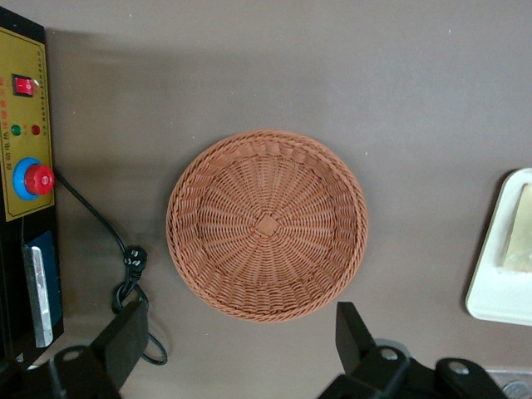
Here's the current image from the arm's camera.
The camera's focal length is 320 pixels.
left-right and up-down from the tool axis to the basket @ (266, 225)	Right by 0.011 m; down by 0.040 m
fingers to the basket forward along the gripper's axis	0.346 m
